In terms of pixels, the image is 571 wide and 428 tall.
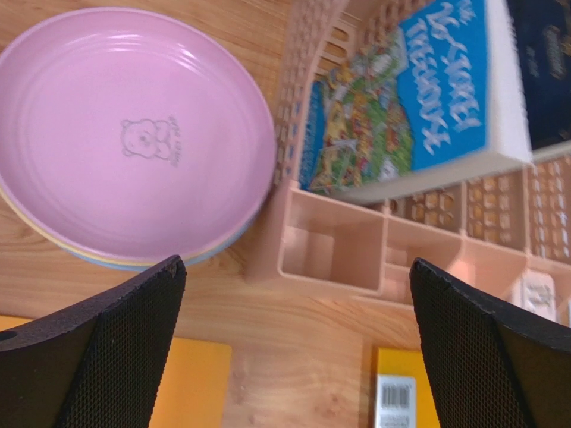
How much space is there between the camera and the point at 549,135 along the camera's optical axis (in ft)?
0.851

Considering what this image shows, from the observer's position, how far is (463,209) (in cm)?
33.7

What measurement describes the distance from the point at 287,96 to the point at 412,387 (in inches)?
11.66

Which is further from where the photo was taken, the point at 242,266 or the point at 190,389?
the point at 242,266

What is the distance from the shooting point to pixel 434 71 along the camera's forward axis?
10.01 inches

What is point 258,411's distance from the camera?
0.319m

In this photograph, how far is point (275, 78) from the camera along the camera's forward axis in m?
0.406

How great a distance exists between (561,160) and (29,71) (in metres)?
0.517

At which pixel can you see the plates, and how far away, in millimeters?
[127,134], 309 millimeters

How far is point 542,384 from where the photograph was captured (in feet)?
0.217

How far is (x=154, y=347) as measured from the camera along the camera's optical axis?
118 mm

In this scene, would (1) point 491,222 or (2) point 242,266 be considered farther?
(1) point 491,222

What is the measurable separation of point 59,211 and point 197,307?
0.415 feet

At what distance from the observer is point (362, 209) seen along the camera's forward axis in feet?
0.978

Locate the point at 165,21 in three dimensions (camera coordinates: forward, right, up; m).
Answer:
(0.319, -0.098, 0.158)

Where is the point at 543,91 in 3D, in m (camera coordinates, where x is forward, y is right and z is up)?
(0.269, 0.186, 0.088)

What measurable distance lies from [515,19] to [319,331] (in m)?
0.304

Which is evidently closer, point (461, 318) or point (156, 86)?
point (461, 318)
